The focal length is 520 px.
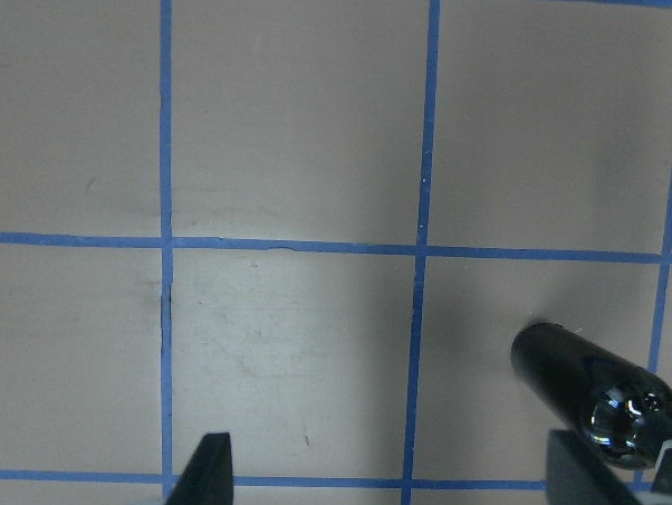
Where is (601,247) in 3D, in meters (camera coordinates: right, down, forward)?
(0.258, -0.005, 0.497)

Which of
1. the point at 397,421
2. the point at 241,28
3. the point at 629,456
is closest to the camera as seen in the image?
the point at 629,456

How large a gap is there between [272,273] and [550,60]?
327mm

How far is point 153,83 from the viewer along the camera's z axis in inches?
18.64

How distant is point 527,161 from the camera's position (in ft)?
1.595

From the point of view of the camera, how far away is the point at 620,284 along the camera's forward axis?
50.2 cm

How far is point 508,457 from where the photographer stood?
52.3 centimetres

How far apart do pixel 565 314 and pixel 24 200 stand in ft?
1.733

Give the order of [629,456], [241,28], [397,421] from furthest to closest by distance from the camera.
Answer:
[397,421], [241,28], [629,456]

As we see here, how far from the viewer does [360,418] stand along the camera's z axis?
20.30 inches

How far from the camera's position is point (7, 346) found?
50.2 centimetres

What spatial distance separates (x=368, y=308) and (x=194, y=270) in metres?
0.171

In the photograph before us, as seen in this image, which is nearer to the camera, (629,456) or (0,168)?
(629,456)

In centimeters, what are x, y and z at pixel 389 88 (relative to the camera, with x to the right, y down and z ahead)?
(4.9, -15.1, 47.7)

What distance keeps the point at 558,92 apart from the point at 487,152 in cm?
8.6

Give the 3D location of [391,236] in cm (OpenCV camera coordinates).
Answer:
(5.3, -1.5, 49.4)

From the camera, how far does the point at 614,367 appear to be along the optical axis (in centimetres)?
36.9

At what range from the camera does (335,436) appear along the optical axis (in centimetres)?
51.8

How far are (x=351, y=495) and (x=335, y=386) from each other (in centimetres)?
11.8

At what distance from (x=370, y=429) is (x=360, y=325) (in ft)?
0.353

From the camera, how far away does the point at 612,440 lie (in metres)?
0.344

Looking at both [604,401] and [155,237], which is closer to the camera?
[604,401]

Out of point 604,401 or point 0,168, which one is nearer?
point 604,401
